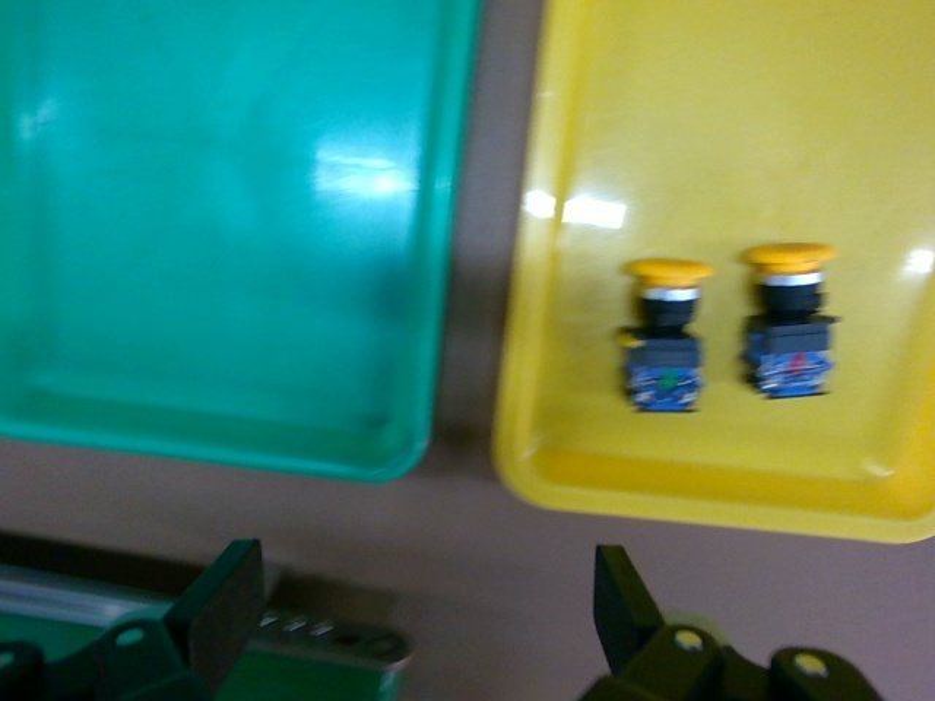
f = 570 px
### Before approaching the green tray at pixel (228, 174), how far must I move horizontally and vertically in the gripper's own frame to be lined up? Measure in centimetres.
You'd move 11.7 cm left and 13.8 cm up.

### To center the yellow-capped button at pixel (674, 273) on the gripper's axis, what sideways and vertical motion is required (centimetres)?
Correction is 11.6 cm right and 8.5 cm up.

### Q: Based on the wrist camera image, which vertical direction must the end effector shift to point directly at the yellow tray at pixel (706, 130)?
Up from the camera's view.

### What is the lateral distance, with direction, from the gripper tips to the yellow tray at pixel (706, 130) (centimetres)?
Just about 13.5 cm right.

